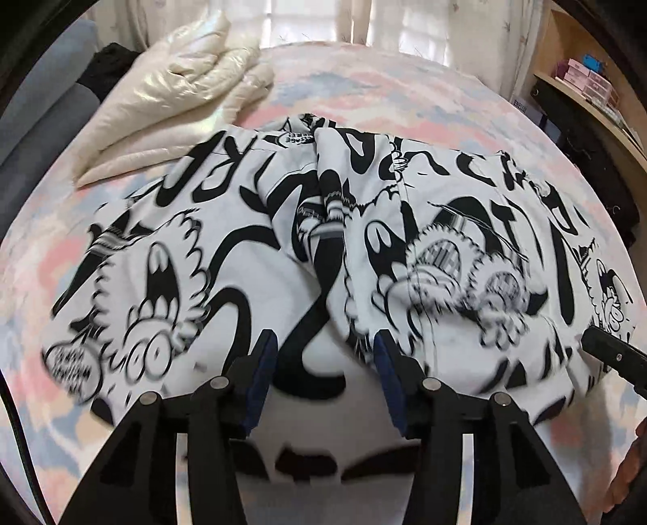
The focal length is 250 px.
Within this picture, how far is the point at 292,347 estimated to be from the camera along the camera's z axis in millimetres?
155

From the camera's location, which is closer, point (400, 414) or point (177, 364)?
point (400, 414)

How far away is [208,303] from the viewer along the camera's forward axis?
166mm

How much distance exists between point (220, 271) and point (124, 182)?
24.1cm

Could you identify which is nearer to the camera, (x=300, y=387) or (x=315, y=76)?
(x=300, y=387)

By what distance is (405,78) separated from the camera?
1.621ft

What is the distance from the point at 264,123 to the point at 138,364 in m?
0.352

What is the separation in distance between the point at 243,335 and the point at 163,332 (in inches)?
2.57

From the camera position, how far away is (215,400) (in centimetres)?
6.7

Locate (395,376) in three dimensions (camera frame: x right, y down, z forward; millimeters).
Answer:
(27, 38, 84)

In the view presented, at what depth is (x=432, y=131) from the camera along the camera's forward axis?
337 millimetres

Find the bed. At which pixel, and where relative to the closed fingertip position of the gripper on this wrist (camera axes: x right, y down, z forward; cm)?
(425,93), offset (24.8, -47.2, 31.3)

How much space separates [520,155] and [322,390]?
58.0 centimetres

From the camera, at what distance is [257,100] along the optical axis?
14.40 inches

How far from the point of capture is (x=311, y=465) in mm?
119

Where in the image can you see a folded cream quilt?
(169, 97)

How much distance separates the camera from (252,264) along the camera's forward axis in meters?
0.179

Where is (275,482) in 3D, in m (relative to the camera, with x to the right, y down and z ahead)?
(-0.029, 0.127, 0.110)

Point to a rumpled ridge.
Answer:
(323, 226)

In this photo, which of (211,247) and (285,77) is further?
(285,77)
